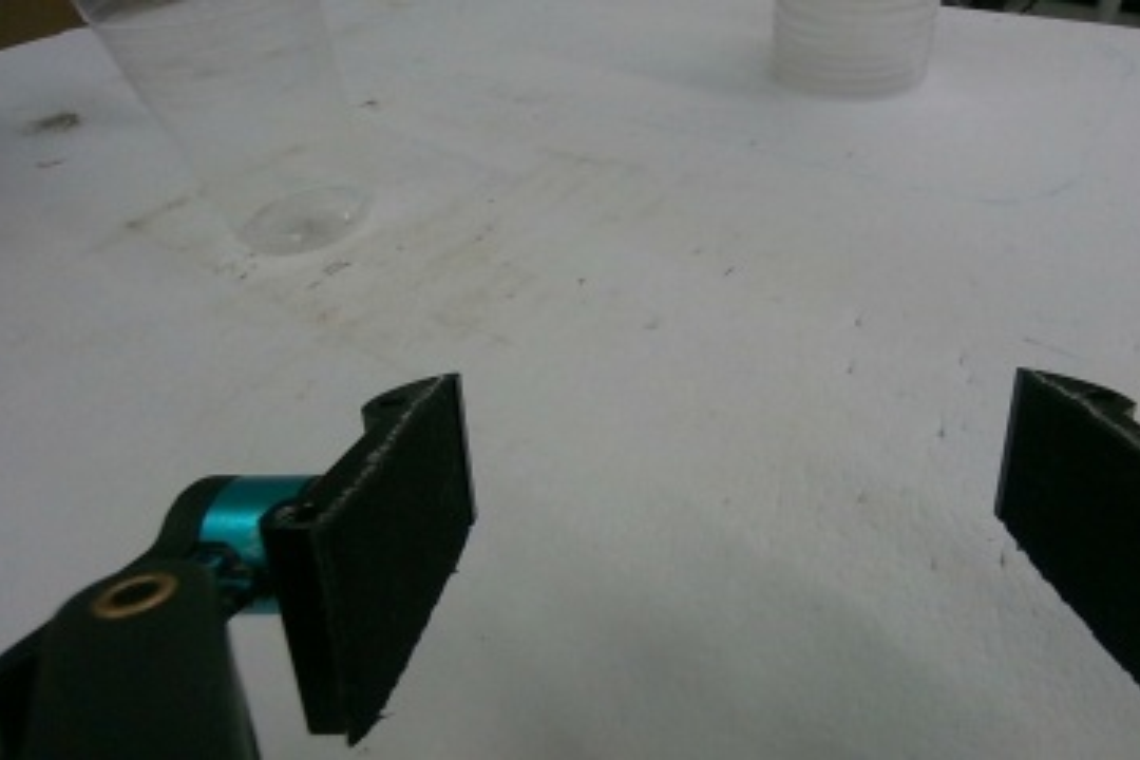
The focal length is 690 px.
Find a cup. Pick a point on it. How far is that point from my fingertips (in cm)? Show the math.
Where the fingertips would meet: at (715, 419), depth ≈ 11.2 cm
Cup: at (226, 61), depth ≈ 19.4 cm
Ahead = object depth − fingertip depth = 19.4 − 11.2 = 8.2 cm
Right of the fingertips ≈ -13.3 cm
Down from the fingertips ≈ -9.7 cm
Total distance = √(ahead² + right² + down²) = √(8.2² + (-13.3)² + (-9.7)²) = 18.4 cm
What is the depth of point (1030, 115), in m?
0.274
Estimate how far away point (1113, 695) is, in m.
0.114
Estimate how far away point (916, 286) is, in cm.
19.7
